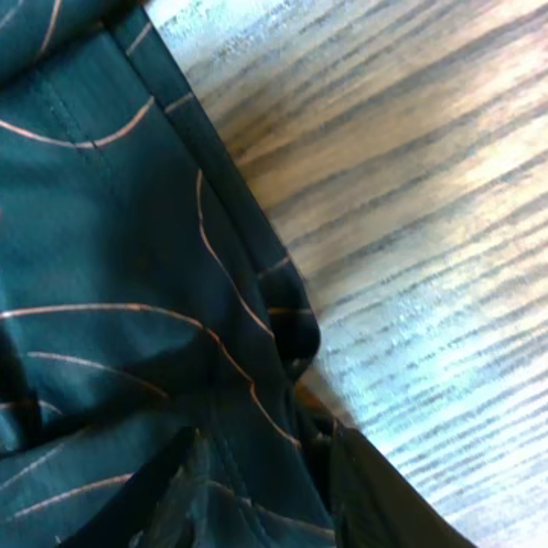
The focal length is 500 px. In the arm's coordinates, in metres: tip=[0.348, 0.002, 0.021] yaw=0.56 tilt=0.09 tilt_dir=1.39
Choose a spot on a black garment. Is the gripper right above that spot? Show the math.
Black garment: at (52, 329)
Going straight down, the gripper lands at: (260, 387)
Offset right in the picture ≈ -0.048 m
Offset up in the picture ≈ 0.014 m
Picture right, in the arm's axes = (cos(yaw), sin(yaw)) = (cos(0.56), sin(0.56)) = (0.847, 0.531)
Picture up, in the arm's axes = (-sin(yaw), cos(yaw)) = (-0.531, 0.847)
Move = offset right × picture right + offset up × picture up = -0.048 × (0.847, 0.531) + 0.014 × (-0.531, 0.847) = (-0.048, -0.014) m
Goal = tip + move = (0.348, 0.002) + (-0.048, -0.014) = (0.300, -0.012) m
Distance to move = √((-0.048)² + (-0.014)²) = 0.050 m
Lined up (within 0.02 m)? 0.050 ≥ 0.02, so no
